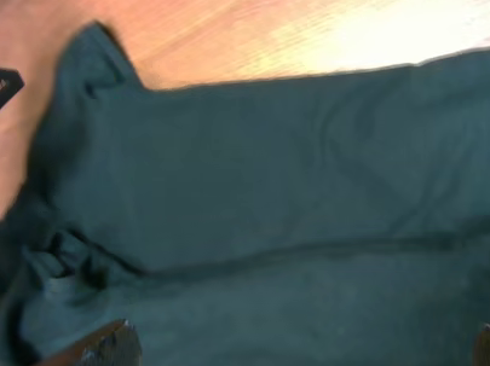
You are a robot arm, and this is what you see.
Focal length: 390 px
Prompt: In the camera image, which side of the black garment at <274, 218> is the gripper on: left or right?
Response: right

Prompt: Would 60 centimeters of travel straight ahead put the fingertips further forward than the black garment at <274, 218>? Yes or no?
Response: yes

